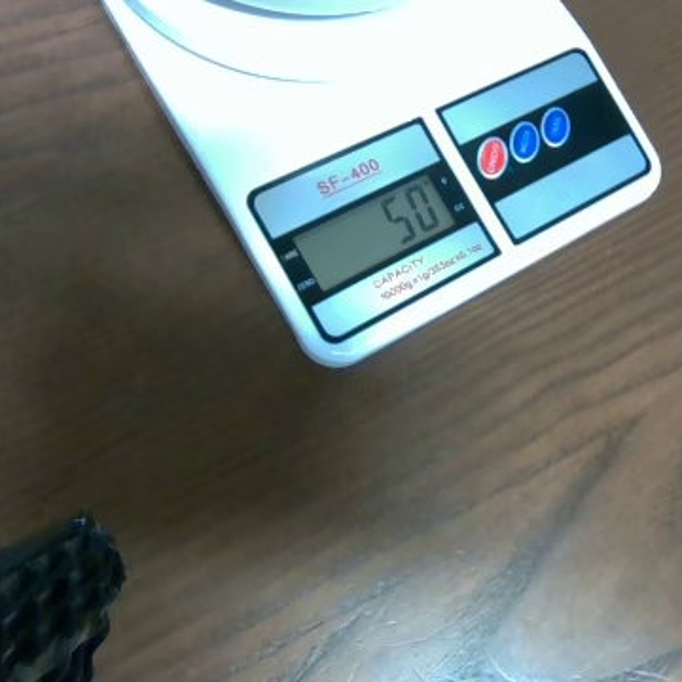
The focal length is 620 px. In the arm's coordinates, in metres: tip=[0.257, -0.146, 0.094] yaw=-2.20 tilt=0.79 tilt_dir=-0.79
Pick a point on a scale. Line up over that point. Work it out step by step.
Scale: at (417, 143)
Going straight down, the gripper lands at: (358, 552)
Gap right in the image: about 0.013 m
Gap up in the image: about 0.133 m
Image right, in the arm's axes = (cos(yaw), sin(yaw)) = (cos(-2.20), sin(-2.20)) = (-0.589, -0.808)
Image up, in the arm's axes = (-sin(yaw), cos(yaw)) = (0.808, -0.589)
Move = gap right * image right + gap up * image up = 0.013 * (-0.589, -0.808) + 0.133 * (0.808, -0.589) = (0.100, -0.089) m
Target = tip + move = (0.257, -0.146) + (0.100, -0.089) = (0.357, -0.235) m
Length of the move = sqrt(0.100^2 + (-0.089)^2) = 0.134 m
Lined up already (within 0.02 m)? 0.134 >= 0.02, so no
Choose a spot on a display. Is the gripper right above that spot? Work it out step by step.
Display: at (404, 216)
Going straight down, the gripper lands at: (358, 552)
Gap right in the image: about 0.010 m
Gap up in the image: about 0.106 m
Image right, in the arm's axes = (cos(yaw), sin(yaw)) = (cos(-2.20), sin(-2.20)) = (-0.589, -0.808)
Image up, in the arm's axes = (-sin(yaw), cos(yaw)) = (0.808, -0.589)
Move = gap right * image right + gap up * image up = 0.010 * (-0.589, -0.808) + 0.106 * (0.808, -0.589) = (0.080, -0.071) m
Target = tip + move = (0.257, -0.146) + (0.080, -0.071) = (0.337, -0.217) m
Length of the move = sqrt(0.080^2 + (-0.071)^2) = 0.107 m
Lined up (within 0.02 m)? 0.107 >= 0.02, so no
